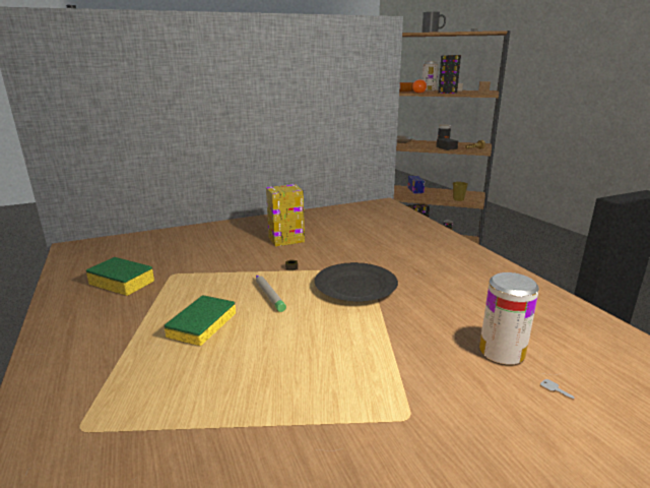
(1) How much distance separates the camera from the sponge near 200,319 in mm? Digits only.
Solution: 738
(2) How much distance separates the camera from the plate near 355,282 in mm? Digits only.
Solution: 900
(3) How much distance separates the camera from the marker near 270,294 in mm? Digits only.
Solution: 833
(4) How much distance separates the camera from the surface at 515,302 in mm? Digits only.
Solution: 622
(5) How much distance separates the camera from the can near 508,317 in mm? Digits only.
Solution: 634
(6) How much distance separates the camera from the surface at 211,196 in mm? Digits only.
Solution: 1217
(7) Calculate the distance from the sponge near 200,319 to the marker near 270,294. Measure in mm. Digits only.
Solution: 143
